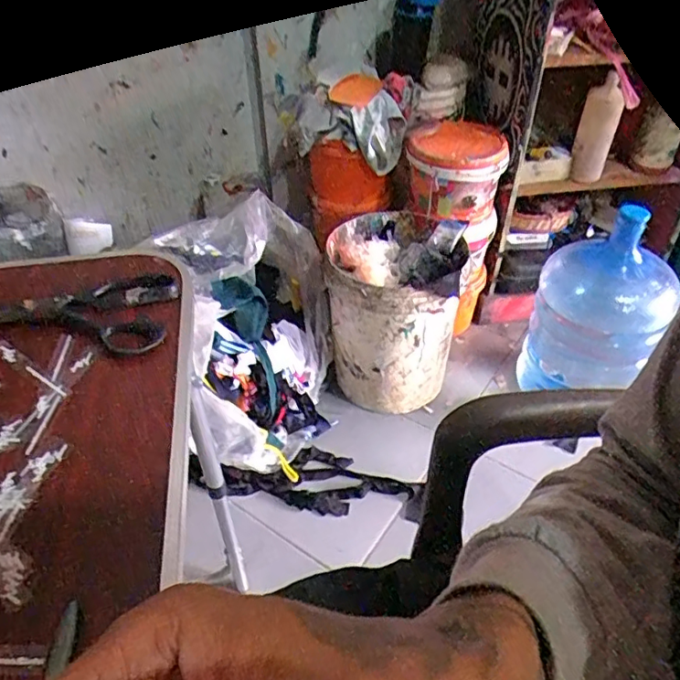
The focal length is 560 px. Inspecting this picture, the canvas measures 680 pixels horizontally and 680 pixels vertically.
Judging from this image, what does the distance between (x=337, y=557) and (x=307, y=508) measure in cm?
11.2

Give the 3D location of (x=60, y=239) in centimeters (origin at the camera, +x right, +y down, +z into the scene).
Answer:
(-69.7, -25.0, 140.7)

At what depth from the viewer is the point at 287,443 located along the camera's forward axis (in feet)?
3.911

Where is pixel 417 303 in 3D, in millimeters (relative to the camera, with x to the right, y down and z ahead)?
(145, -68, 1055)

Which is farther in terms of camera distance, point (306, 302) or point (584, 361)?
point (306, 302)

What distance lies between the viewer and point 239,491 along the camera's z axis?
3.622 ft

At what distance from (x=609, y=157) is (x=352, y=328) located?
67.2 cm

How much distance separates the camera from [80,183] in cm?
132.5

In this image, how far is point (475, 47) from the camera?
119.1 cm

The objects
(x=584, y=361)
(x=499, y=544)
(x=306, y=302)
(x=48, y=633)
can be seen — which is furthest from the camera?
(x=306, y=302)

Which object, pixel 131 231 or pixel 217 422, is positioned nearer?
pixel 217 422

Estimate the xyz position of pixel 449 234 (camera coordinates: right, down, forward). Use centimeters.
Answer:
(22.1, -21.4, 114.2)

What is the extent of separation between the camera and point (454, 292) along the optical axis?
106.0 cm

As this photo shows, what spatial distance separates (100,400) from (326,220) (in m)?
0.854

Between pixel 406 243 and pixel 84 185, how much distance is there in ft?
2.563

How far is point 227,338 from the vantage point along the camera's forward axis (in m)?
1.083

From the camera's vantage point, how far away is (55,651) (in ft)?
1.026

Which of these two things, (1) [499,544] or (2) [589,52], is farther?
(2) [589,52]

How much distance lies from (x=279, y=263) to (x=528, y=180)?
0.579 meters

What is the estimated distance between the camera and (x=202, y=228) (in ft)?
3.801

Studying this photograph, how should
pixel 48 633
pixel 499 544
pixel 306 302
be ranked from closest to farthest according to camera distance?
pixel 499 544 → pixel 48 633 → pixel 306 302

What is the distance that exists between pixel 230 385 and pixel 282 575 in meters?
0.365

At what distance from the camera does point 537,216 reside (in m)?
1.317
